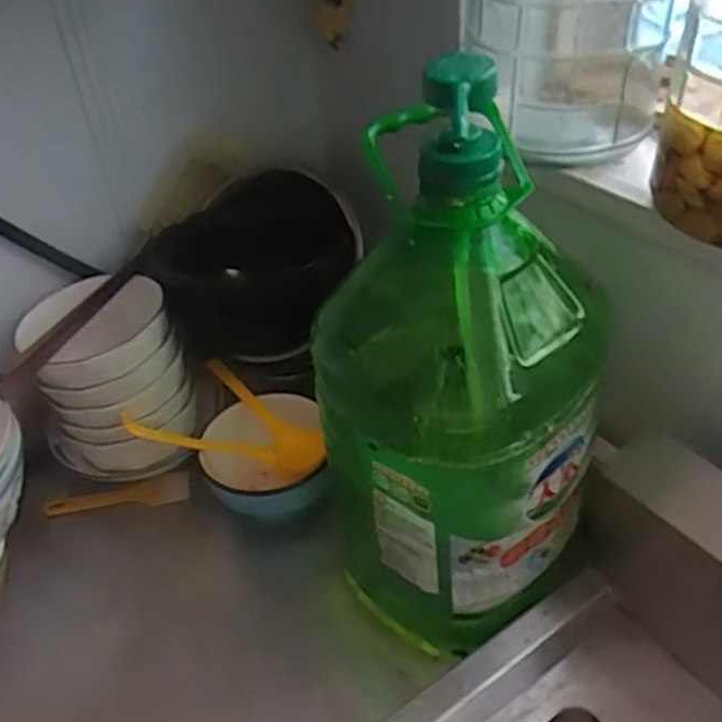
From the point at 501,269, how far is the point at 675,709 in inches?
14.64

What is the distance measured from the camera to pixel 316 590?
69.9 centimetres

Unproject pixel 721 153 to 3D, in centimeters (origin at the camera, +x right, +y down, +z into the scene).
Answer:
(22.2, -12.8, 47.9)

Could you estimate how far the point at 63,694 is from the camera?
0.676m

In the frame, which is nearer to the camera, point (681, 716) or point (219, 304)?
point (681, 716)

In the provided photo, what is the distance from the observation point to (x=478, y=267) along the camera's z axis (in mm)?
469

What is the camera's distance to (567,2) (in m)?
0.637

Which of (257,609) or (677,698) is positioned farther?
(257,609)

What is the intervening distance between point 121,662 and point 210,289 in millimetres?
364

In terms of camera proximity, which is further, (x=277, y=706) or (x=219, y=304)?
(x=219, y=304)

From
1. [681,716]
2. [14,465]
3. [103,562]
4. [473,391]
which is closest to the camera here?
[473,391]

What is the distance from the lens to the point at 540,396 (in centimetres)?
48.8

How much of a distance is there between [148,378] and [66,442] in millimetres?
114

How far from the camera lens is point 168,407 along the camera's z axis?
2.526 ft

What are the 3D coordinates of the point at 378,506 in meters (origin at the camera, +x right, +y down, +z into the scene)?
(0.013, 0.107, 0.564)

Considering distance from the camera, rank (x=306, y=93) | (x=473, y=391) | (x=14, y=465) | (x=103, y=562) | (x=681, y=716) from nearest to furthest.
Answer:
1. (x=473, y=391)
2. (x=681, y=716)
3. (x=14, y=465)
4. (x=103, y=562)
5. (x=306, y=93)

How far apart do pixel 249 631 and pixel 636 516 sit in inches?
13.97

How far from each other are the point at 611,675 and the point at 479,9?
520 mm

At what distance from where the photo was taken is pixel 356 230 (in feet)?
2.696

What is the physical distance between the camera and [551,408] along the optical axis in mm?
497

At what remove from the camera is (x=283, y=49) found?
2.698 feet

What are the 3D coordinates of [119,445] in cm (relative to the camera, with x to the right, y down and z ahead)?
(-24.2, 8.5, 76.1)

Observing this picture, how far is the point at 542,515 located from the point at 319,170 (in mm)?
539
